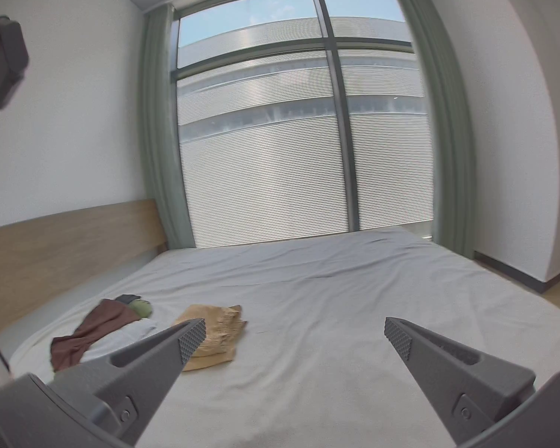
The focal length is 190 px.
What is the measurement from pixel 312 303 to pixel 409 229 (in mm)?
1270

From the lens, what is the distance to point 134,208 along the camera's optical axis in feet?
4.208

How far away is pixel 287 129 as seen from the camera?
58.47 inches

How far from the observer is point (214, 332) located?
1.620 ft

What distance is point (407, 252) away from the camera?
885 millimetres

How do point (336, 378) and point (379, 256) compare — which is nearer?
point (336, 378)

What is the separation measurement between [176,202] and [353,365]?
62.99 inches

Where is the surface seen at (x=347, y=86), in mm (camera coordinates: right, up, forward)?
(528, 1104, 1292)

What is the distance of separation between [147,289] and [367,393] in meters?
1.029

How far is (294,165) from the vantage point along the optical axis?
5.019ft

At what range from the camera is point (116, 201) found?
116.4 cm

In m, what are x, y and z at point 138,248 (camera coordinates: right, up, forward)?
(-1.052, -0.179, 1.250)

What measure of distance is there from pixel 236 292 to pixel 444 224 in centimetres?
159.7

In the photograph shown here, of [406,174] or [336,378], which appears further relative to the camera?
[406,174]

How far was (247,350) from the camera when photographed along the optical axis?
460 millimetres

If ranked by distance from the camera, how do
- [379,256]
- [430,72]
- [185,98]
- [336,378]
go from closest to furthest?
[336,378], [379,256], [430,72], [185,98]

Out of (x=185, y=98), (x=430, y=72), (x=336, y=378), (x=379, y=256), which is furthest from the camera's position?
(x=185, y=98)

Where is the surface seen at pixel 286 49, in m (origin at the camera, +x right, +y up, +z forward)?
(0.029, 1.517, 1.332)

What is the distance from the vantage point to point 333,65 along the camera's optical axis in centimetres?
125.4

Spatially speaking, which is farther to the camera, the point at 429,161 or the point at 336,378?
the point at 429,161

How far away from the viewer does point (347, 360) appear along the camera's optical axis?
369 millimetres

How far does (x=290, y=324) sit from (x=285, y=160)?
128.2 centimetres

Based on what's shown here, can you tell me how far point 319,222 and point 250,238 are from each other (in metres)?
0.604
